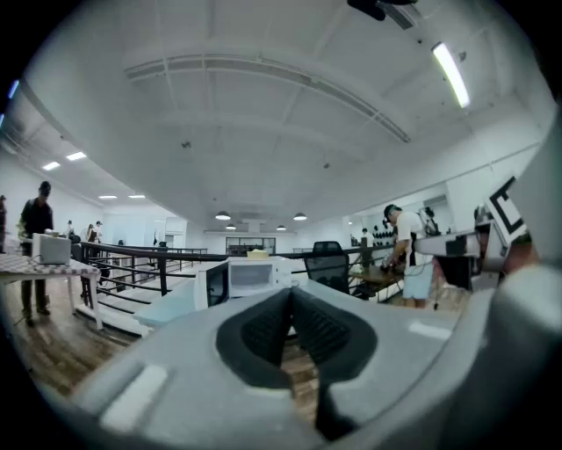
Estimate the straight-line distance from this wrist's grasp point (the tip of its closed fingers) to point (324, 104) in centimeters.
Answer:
350.3

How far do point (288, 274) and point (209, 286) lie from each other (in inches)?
25.44

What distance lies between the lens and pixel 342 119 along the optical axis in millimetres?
2613

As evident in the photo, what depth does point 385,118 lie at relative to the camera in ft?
7.085

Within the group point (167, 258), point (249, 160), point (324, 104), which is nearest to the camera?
point (167, 258)

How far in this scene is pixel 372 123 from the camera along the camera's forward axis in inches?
100.98

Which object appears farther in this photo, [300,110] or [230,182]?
[230,182]

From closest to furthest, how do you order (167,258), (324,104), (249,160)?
(167,258) < (324,104) < (249,160)

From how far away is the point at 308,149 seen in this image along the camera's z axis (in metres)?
3.619

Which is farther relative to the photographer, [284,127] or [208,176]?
[208,176]

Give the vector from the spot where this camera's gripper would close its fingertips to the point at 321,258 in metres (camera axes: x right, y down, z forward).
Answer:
(0.471, 0.424, 1.588)

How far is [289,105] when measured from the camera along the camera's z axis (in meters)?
2.299

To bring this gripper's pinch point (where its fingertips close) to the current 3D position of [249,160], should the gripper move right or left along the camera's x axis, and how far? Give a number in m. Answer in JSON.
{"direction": "left", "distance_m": 1.131}

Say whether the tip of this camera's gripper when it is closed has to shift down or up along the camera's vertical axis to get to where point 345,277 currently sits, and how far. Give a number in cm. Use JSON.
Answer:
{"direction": "down", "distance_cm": 67.3}

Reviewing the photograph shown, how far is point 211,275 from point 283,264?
1.969 feet

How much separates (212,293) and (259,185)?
4963 millimetres

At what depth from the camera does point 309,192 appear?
5.792 metres

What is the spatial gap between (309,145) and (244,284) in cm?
380.3

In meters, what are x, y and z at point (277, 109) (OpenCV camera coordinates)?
(-0.174, -2.504, 2.395)

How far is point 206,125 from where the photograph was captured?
8.098 feet

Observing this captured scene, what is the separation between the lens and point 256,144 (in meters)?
3.317

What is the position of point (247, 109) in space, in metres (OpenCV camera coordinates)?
(-0.844, -2.487, 2.319)

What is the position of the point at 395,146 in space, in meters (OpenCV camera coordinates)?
(3.485, -2.438, 3.143)

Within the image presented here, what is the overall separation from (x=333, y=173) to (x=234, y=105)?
3914mm

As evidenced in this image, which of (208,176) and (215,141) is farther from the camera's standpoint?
(208,176)

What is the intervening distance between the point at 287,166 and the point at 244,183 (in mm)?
1794

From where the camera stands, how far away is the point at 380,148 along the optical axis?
11.129ft
